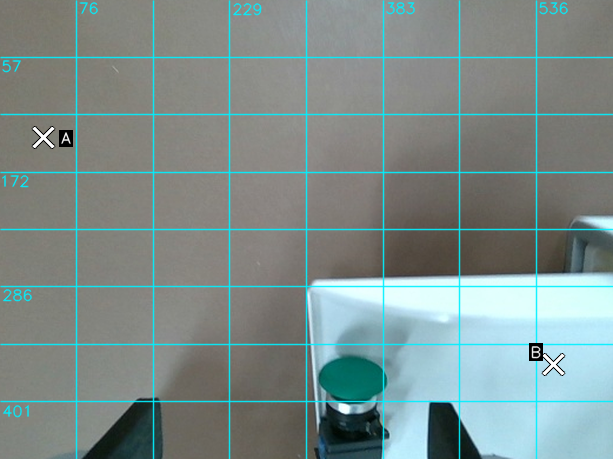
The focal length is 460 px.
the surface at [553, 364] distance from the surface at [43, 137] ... 37.4 cm
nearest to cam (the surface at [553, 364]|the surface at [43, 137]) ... The surface at [553, 364]
